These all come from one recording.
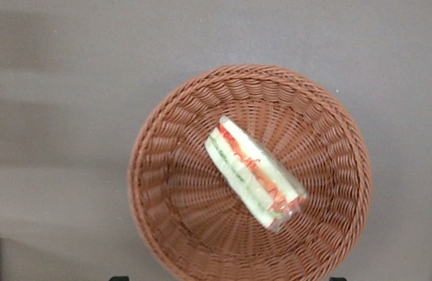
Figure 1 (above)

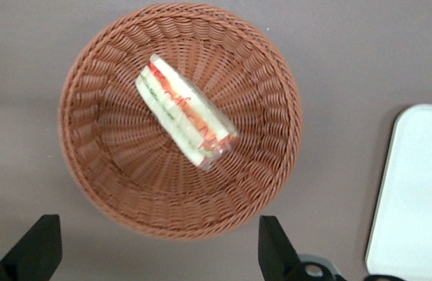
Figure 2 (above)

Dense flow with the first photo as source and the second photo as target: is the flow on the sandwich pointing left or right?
Left

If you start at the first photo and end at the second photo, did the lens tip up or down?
Down

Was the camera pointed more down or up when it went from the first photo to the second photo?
Down

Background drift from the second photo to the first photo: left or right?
Right

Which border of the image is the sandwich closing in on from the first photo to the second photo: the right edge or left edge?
Left edge

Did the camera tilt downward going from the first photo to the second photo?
Yes

